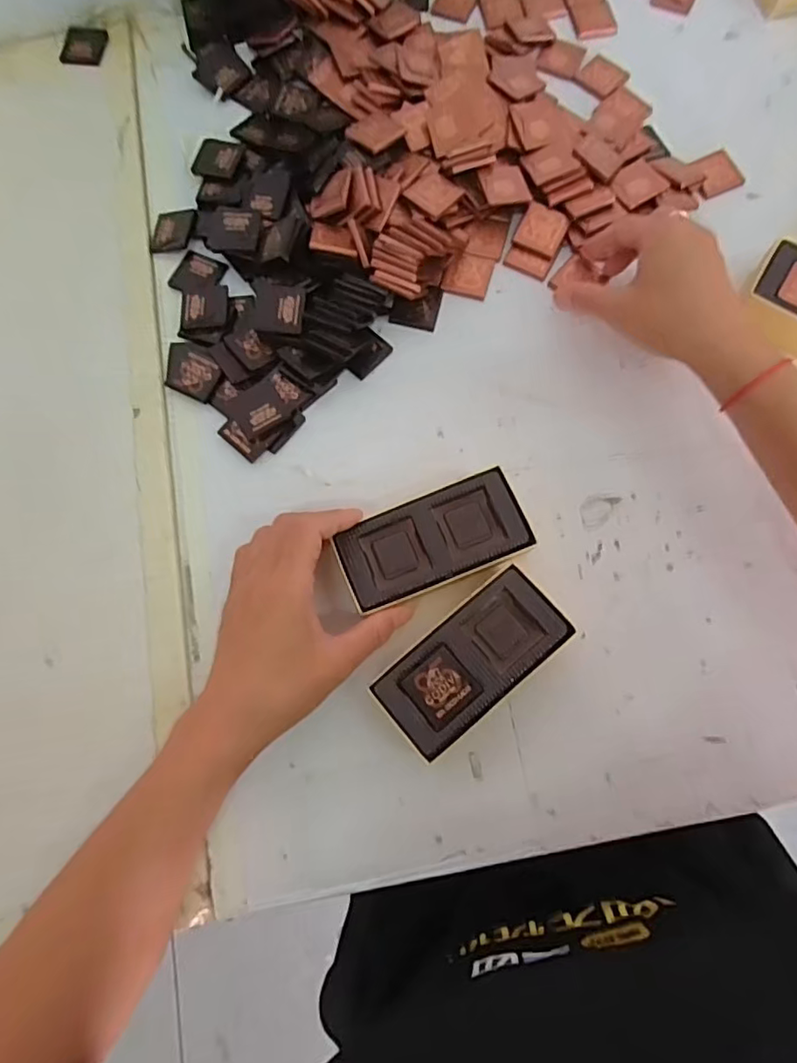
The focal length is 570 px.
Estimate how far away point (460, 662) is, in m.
0.325
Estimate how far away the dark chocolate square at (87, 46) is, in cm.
48.6
